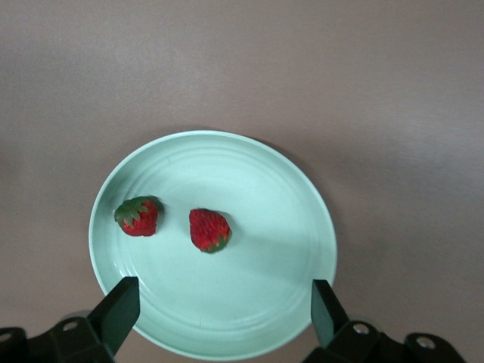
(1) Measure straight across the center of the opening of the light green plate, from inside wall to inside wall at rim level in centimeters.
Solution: 19.0cm
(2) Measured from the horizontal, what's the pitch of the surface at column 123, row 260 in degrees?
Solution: 29 degrees
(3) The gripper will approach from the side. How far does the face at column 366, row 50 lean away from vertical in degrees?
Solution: 90 degrees
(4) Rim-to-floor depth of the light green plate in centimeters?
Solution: 2.3cm
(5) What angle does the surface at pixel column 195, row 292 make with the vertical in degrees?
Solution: 87 degrees
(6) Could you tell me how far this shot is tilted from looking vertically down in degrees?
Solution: 14 degrees
